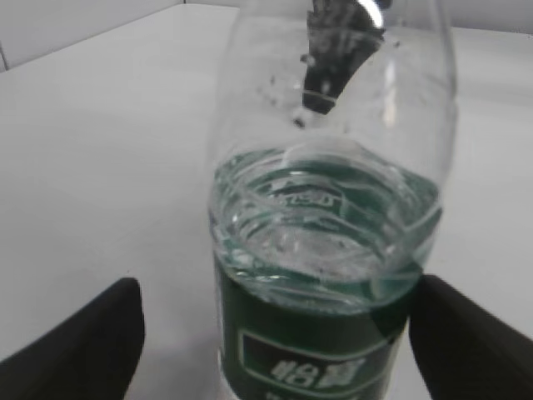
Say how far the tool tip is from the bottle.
approx 1.0in

